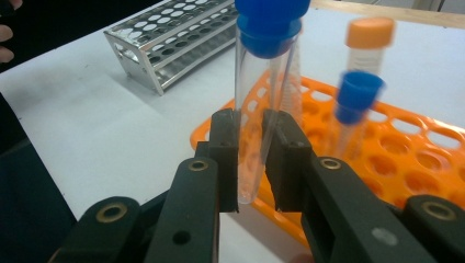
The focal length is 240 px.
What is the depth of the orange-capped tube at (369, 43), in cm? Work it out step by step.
Physical size ≈ 1.8 cm
Opposite edges: (347, 40), (386, 46)
Size in the image = √((386 - 347)² + (46 - 40)²) = 39 px
Depth = focal length · physical size / size in the image = 240 · 1.8 / 39 = 11.1 cm
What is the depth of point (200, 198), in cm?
6.0
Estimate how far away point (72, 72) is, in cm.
42.3
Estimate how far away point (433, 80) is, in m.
0.268
